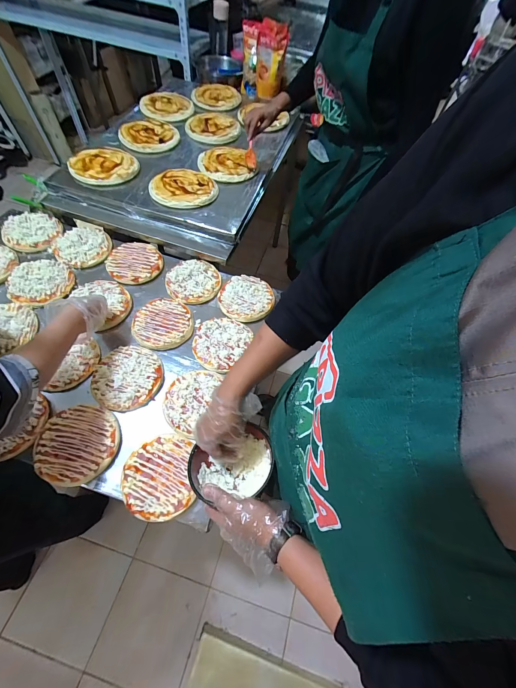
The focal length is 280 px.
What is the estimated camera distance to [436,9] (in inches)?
23.28

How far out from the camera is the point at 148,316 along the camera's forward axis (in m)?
0.695

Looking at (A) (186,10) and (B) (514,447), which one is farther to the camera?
(A) (186,10)

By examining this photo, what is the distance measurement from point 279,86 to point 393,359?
1.639 m

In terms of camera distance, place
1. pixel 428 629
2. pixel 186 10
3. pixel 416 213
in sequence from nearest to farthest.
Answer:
pixel 428 629 < pixel 416 213 < pixel 186 10

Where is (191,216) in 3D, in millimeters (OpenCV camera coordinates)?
(-196, -379, 822)

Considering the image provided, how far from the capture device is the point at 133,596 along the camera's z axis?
1.004m

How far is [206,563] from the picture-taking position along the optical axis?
106.9 centimetres

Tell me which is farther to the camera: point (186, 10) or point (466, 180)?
point (186, 10)

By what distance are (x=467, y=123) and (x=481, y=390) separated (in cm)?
16.4

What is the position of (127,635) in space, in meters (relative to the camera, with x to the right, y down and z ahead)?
(-0.452, 1.007, 0.957)

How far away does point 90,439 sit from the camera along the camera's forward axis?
551 millimetres

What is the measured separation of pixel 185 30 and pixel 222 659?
2.814m

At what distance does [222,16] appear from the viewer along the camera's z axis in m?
1.467

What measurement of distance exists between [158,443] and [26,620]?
1.048m

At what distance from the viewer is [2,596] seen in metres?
0.980

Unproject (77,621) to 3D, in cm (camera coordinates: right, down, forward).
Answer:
(-65.5, 100.9, 100.9)

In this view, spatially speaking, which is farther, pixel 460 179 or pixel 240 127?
pixel 240 127

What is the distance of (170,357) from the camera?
26.42 inches

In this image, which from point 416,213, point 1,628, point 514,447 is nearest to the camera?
point 514,447

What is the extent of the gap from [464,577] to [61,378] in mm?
708

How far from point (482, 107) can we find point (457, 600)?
10.94 inches

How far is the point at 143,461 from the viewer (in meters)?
0.541
